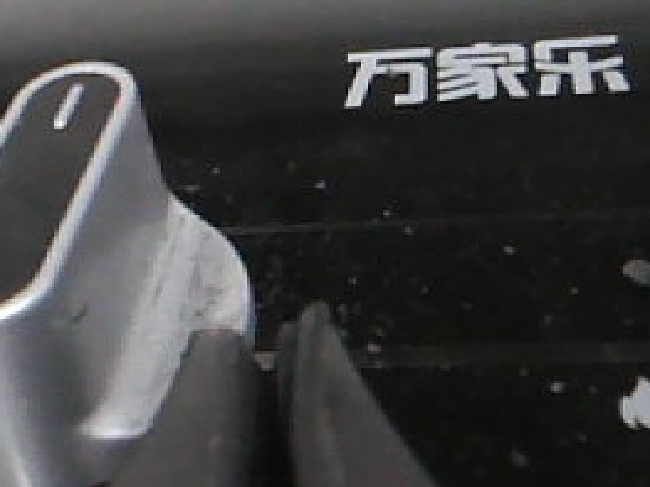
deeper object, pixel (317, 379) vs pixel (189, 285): Pixel (189, 285).
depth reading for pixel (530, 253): 0.189 m.
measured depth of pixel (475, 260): 0.189 m.
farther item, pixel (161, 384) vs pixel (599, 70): Pixel (599, 70).
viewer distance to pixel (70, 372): 0.141 m.
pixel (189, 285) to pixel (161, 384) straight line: 0.016 m.
